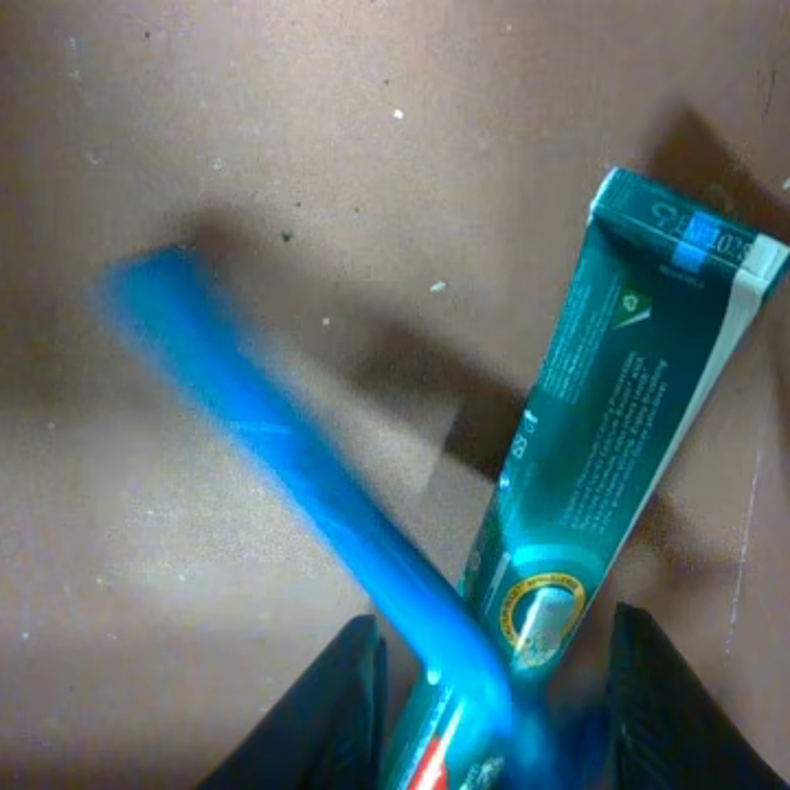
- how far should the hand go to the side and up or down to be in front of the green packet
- I'd say 2.7 centimetres to the right and 4.7 centimetres up.
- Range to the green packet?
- The green packet sits about 9.2 centimetres away.
